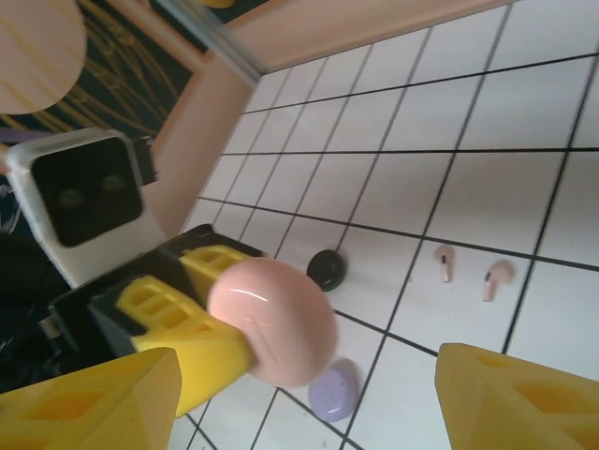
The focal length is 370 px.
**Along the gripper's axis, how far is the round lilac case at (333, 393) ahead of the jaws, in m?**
0.167 m along the approach axis.

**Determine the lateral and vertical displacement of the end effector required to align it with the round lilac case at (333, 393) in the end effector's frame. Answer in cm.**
Move the gripper 2.9 cm right and 21.3 cm down.

